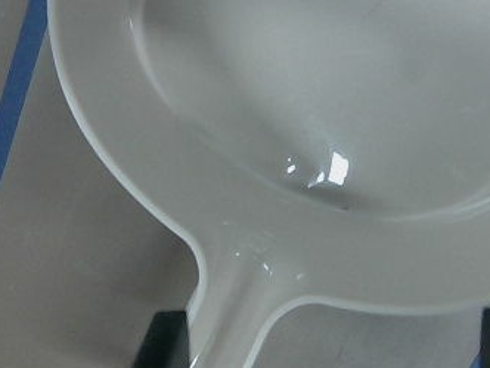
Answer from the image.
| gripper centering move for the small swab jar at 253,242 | no small swab jar in this image |
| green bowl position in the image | no green bowl in this image |
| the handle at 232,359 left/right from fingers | 3.3 centimeters left |
